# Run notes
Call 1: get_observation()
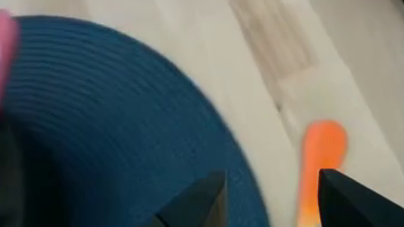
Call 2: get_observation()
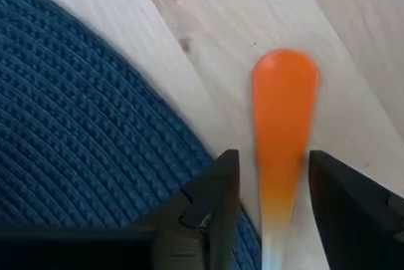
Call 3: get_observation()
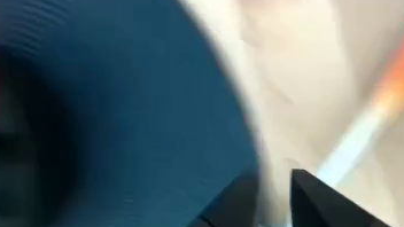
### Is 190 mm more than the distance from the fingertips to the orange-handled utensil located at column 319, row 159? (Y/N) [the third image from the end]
Y

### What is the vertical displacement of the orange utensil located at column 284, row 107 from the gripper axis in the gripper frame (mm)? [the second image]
up 16 mm

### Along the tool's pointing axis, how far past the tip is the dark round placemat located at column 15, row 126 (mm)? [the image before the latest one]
roughly 23 mm

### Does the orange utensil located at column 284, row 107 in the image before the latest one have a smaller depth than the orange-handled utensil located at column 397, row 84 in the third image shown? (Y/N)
Y

